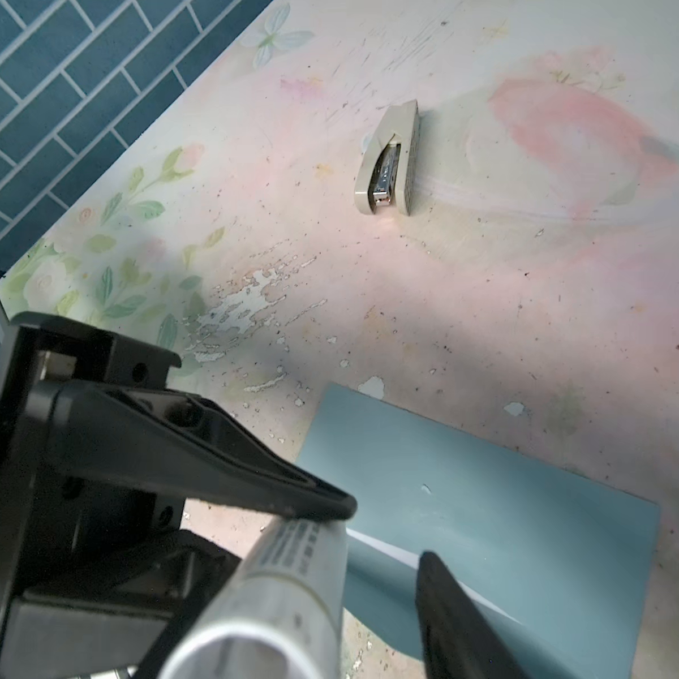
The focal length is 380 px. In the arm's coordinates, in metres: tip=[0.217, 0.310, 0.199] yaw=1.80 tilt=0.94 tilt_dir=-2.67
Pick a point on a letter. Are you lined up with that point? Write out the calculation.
Letter: at (390, 550)
Spot straight below the gripper: (402, 555)
Gap right in the image ≈ -0.009 m
Gap up in the image ≈ 0.003 m
Image right, in the arm's axes = (cos(yaw), sin(yaw)) = (cos(1.80), sin(1.80)) = (-0.227, 0.974)
Image up, in the arm's axes = (-sin(yaw), cos(yaw)) = (-0.974, -0.227)
Move = gap right × image right + gap up × image up = -0.009 × (-0.227, 0.974) + 0.003 × (-0.974, -0.227) = (-0.001, -0.009) m
New position = tip + move = (0.217, 0.310) + (-0.001, -0.009) = (0.216, 0.301) m
Distance to move = √((-0.001)² + (-0.009)²) = 0.009 m
Lined up (within 0.02 m)? 0.009 < 0.02, so yes
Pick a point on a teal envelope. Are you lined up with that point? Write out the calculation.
Teal envelope: at (500, 516)
Spot straight below the gripper: (402, 555)
Gap right in the image ≈ 0.063 m
Gap up in the image ≈ 0.021 m
Image right, in the arm's axes = (cos(yaw), sin(yaw)) = (cos(1.80), sin(1.80)) = (-0.227, 0.974)
Image up, in the arm's axes = (-sin(yaw), cos(yaw)) = (-0.974, -0.227)
Move = gap right × image right + gap up × image up = 0.063 × (-0.227, 0.974) + 0.021 × (-0.974, -0.227) = (-0.035, 0.057) m
New position = tip + move = (0.217, 0.310) + (-0.035, 0.057) = (0.182, 0.367) m
Distance to move = √((-0.035)² + 0.057²) = 0.067 m
Lined up (within 0.02 m)? 0.067 ≥ 0.02, so no
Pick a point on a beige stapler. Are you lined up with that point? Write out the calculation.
Beige stapler: at (390, 162)
Spot straight below the gripper: (402, 555)
Gap right in the image ≈ 0.021 m (measured in the arm's xy plane; from this camera angle, the point appears left of the landing spot)
Gap up in the image ≈ 0.298 m
Image right, in the arm's axes = (cos(yaw), sin(yaw)) = (cos(1.80), sin(1.80)) = (-0.227, 0.974)
Image up, in the arm's axes = (-sin(yaw), cos(yaw)) = (-0.974, -0.227)
Move = gap right × image right + gap up × image up = 0.021 × (-0.227, 0.974) + 0.298 × (-0.974, -0.227) = (-0.295, -0.047) m
New position = tip + move = (0.217, 0.310) + (-0.295, -0.047) = (-0.078, 0.263) m
Distance to move = √((-0.295)² + (-0.047)²) = 0.299 m
Lined up (within 0.02 m)? 0.299 ≥ 0.02, so no
